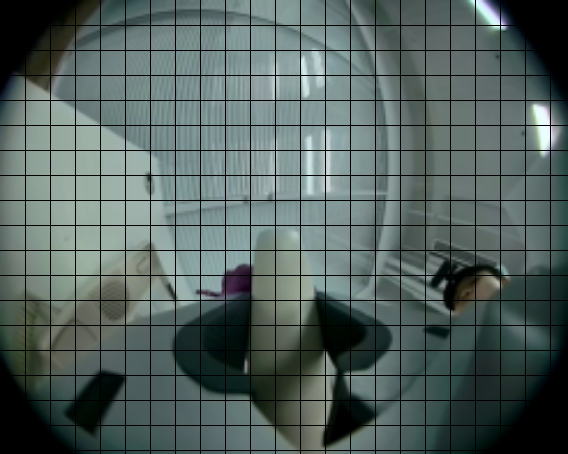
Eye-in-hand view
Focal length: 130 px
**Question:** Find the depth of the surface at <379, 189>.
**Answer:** 109.9 cm

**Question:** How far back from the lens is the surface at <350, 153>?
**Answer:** 78.5 cm

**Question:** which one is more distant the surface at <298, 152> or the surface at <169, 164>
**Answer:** the surface at <298, 152>

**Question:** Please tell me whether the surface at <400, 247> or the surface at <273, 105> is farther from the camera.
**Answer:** the surface at <400, 247>

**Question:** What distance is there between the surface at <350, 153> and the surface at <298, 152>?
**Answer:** 43.3 cm

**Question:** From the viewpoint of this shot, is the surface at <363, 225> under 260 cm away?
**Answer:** yep

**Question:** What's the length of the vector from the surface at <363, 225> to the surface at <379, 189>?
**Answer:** 41.0 cm

